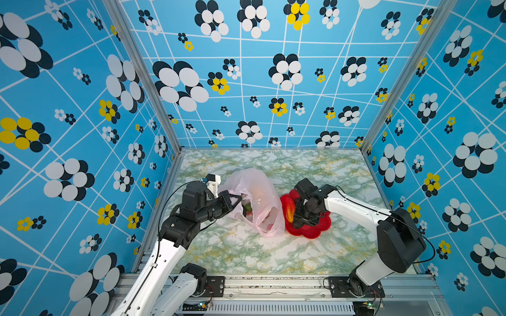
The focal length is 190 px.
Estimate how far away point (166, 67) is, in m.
0.89
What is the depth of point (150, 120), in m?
0.98
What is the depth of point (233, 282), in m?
0.78
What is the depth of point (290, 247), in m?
0.85
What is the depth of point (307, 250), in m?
0.84
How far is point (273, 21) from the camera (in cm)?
76.6
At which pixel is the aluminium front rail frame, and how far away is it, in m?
(244, 295), 0.740 m
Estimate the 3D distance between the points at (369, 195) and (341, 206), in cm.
56.2
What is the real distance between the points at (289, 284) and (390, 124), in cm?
92.7
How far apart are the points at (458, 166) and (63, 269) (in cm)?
128.1
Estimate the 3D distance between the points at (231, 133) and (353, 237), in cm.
85.3
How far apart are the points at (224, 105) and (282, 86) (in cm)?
32.1
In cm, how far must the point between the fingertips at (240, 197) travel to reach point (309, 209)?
26.1
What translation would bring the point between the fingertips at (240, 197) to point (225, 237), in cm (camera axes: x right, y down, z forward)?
-8.3, 21.0, 17.1
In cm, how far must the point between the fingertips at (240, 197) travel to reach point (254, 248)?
28.9
